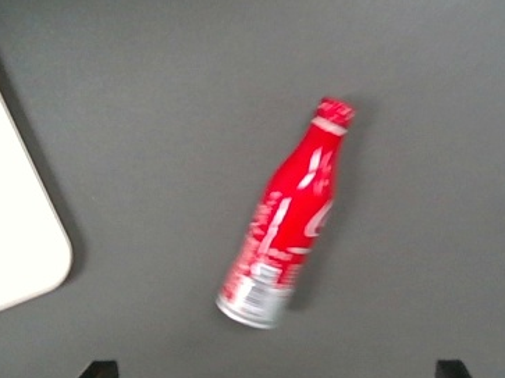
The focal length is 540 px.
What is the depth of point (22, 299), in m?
0.46
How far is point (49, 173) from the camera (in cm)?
44.8
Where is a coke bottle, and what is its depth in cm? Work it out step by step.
Location: (297, 199)
Endpoints: (242, 323), (341, 102)
Size in pixels = √((341 - 242)² + (323 - 102)²) = 242 px
True size ≈ 18.8 cm
Depth = focal length × true size / size in pixels = 540 × 18.8 / 242 = 42.0 cm
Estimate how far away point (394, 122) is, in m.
0.44
